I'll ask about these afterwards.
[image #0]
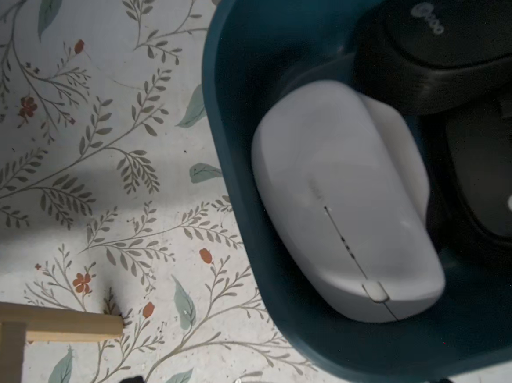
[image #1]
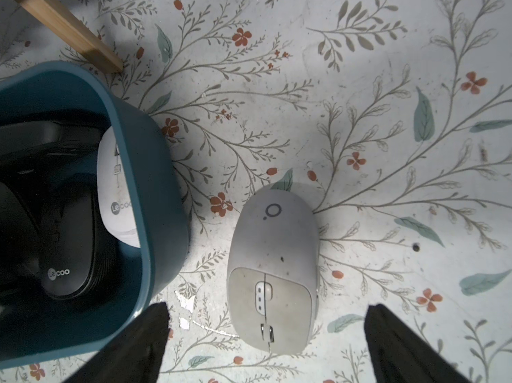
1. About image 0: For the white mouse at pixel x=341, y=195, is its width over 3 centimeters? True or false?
true
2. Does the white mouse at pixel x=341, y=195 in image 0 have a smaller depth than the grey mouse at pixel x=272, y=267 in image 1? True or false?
true
